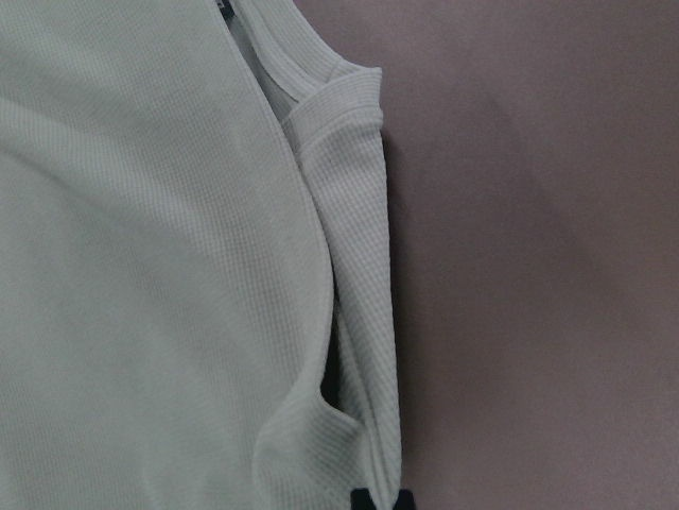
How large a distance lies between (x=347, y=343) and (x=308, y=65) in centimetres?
12.6

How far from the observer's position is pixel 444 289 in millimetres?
217

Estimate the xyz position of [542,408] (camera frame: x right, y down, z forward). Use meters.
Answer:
(0.087, 0.067, 0.211)

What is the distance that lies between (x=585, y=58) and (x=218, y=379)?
0.209 m

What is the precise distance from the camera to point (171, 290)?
0.229 meters

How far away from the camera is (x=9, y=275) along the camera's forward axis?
256 mm

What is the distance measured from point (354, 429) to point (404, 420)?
60 millimetres

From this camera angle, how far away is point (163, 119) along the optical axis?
226 millimetres

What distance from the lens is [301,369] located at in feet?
0.636

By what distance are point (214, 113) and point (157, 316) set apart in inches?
3.91

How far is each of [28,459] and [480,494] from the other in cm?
22.6

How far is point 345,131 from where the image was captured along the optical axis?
205mm

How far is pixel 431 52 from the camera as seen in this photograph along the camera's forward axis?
0.213 m

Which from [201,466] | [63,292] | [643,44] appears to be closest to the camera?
[643,44]

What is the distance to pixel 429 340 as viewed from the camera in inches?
8.65

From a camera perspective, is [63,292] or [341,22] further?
[63,292]

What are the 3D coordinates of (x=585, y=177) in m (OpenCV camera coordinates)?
(0.101, -0.031, 0.203)

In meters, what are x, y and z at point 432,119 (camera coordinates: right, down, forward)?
(0.040, -0.059, 0.215)

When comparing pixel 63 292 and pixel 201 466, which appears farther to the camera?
pixel 63 292

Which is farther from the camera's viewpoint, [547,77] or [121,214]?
[121,214]

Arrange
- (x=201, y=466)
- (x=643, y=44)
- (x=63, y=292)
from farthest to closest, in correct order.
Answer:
(x=63, y=292) > (x=201, y=466) > (x=643, y=44)

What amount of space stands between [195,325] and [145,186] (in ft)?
0.222

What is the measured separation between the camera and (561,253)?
0.206m
